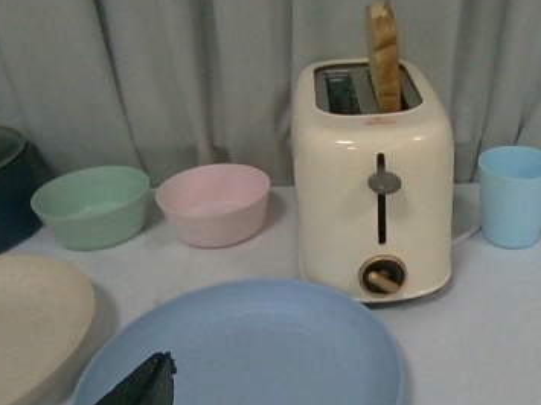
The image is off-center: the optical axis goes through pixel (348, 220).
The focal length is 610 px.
What is the 3D position of the toaster relative to the camera, given as x, y, z in inches with axes x forward, y left, z up?
Answer: (17.9, -0.7, 1.5)
